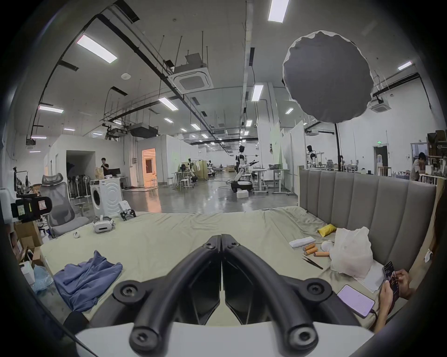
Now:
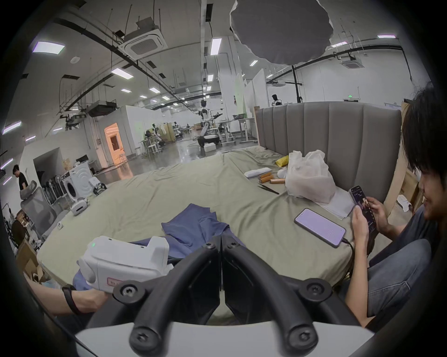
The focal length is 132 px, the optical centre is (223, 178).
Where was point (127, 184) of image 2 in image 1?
[160, 221]
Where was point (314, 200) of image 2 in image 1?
[353, 276]
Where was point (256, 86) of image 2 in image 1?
[294, 138]
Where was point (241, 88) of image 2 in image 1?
[278, 138]
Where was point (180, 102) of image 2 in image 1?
[217, 142]
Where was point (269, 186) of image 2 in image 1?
[314, 260]
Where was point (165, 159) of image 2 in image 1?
[194, 196]
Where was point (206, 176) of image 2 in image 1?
[249, 238]
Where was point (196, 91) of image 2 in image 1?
[233, 134]
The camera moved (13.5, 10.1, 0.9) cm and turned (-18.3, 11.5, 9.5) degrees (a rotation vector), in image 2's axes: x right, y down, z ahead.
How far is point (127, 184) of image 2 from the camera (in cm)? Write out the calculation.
In image 1: (160, 221)
Lens distortion: too large to triangulate
Depth: about 95.3 cm
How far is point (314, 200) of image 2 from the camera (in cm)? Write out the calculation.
In image 1: (353, 276)
Lens distortion: too large to triangulate
Depth: about 40.5 cm
